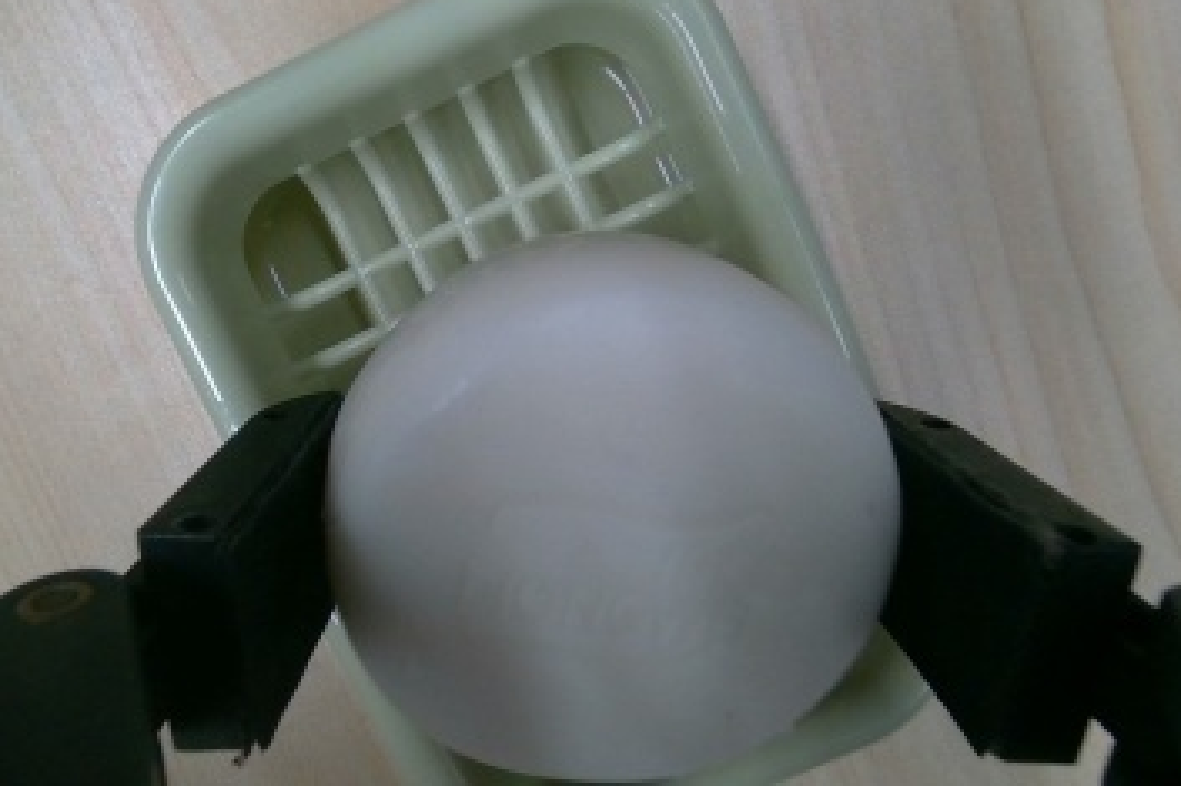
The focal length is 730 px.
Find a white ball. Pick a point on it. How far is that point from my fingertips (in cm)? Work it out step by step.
Where the fingertips would meet: pixel (578, 426), depth ≈ 11.2 cm
White ball: pixel (613, 520), depth ≈ 6.8 cm
Forward = object depth − fingertip depth = 6.8 − 11.2 = -4.4 cm
Right of the fingertips ≈ 0.0 cm
Down from the fingertips ≈ 0.6 cm
Total distance = √(forward² + right² + down²) = √((-4.4)² + 0.0² + 0.6²) = 4.4 cm
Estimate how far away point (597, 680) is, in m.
0.07
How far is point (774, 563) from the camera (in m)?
0.07
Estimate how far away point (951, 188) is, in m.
0.13
